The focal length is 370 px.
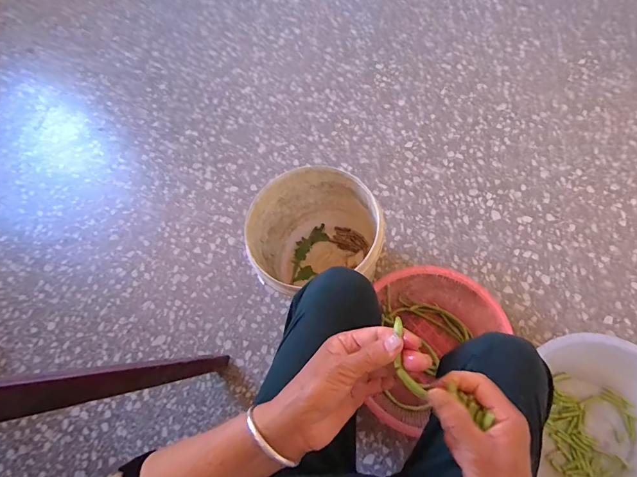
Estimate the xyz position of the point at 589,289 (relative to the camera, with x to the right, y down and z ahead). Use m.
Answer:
(0.661, 0.124, 0.849)

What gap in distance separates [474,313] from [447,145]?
0.503m

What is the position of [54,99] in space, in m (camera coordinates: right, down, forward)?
(-0.893, -0.476, 1.373)

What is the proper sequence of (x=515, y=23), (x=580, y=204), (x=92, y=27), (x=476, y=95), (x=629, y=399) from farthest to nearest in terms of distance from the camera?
(x=92, y=27) > (x=515, y=23) > (x=476, y=95) > (x=580, y=204) > (x=629, y=399)

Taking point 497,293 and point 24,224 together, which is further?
point 24,224

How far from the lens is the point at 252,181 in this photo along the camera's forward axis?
111.8cm

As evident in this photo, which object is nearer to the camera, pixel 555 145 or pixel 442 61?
pixel 555 145

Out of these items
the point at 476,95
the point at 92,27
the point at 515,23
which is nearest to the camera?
the point at 476,95

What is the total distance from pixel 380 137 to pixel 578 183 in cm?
57.1

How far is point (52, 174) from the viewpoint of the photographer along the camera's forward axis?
1.212 meters

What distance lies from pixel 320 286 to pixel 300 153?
714 millimetres

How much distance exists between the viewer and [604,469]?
706mm

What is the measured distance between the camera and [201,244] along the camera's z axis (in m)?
1.051

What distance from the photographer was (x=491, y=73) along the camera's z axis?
45.84 inches

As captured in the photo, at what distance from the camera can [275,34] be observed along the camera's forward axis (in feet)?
4.452

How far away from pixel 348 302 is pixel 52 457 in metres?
0.853

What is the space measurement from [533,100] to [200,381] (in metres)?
1.226

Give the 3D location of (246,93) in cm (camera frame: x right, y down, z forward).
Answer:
(-23.0, -47.7, 126.0)

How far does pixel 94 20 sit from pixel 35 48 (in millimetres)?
244

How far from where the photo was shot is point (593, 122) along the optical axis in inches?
40.69

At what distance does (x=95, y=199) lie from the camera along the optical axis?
116.5 centimetres

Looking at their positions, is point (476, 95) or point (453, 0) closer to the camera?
point (476, 95)

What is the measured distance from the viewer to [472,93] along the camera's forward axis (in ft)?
3.725
